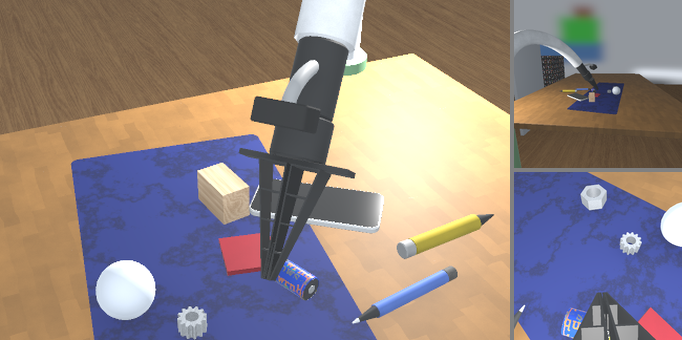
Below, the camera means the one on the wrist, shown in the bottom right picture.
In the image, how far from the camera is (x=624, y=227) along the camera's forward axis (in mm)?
220

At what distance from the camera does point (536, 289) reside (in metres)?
0.183

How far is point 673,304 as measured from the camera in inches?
6.63

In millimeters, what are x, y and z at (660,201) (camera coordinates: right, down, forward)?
(108, -95, 243)

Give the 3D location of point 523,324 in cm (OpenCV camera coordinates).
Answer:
(-8.6, 7.8, 16.6)

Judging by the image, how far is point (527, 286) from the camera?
0.185m

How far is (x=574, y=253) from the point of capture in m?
0.204

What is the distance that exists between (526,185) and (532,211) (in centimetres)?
8.4

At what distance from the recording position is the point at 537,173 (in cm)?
29.9

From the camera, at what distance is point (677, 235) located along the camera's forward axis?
16.8 centimetres

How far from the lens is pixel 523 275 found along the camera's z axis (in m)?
0.193

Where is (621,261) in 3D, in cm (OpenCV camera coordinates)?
(3.1, 0.7, 19.5)

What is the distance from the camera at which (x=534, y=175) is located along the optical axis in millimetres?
295
